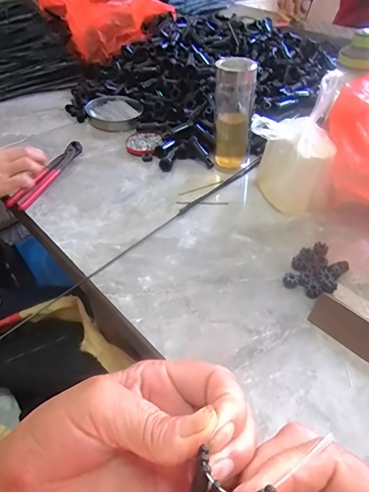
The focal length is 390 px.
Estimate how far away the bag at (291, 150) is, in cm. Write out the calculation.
Edge pixels: (329, 71), (316, 210)
Actual size ≈ 20.8 cm
Size in pixels = √((329 − 316)² + (210 − 71)²) = 140 px
Distance = focal length × actual size / size in pixels = 390 × 20.8 / 140 = 57.9 cm
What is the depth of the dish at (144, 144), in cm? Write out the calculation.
Edge pixels: (125, 142), (162, 142)
Actual size ≈ 7.2 cm
Size in pixels = 162 − 125 = 37 px
Distance = focal length × actual size / size in pixels = 390 × 7.2 / 37 = 75.9 cm
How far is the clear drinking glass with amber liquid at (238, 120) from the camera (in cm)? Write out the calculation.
Edge pixels: (235, 56), (233, 170)
Actual size ≈ 19.1 cm
Size in pixels = √((235 − 233)² + (170 − 56)²) = 114 px
Distance = focal length × actual size / size in pixels = 390 × 19.1 / 114 = 65.3 cm
